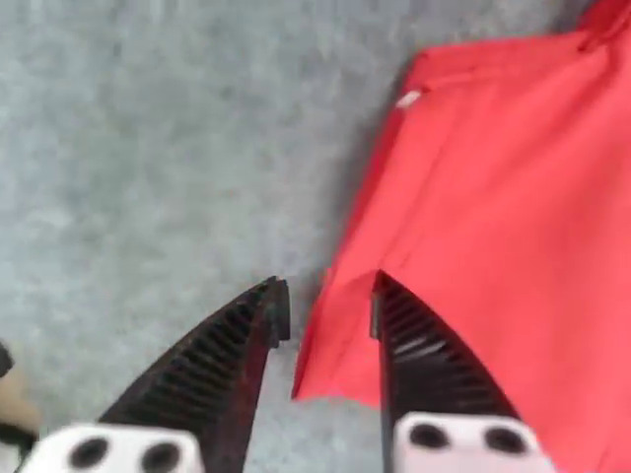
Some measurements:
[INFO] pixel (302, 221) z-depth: 13.0cm
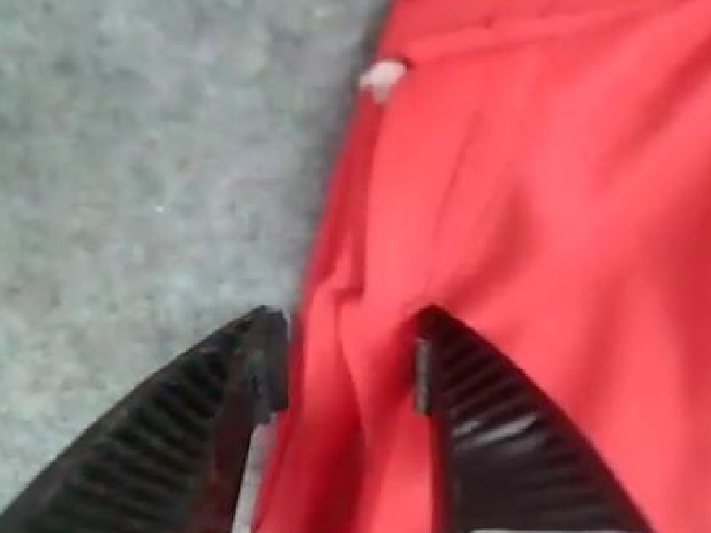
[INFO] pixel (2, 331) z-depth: 12.4cm
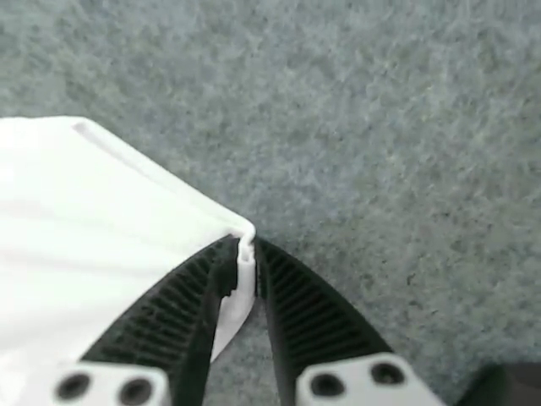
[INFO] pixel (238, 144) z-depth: 11.1cm
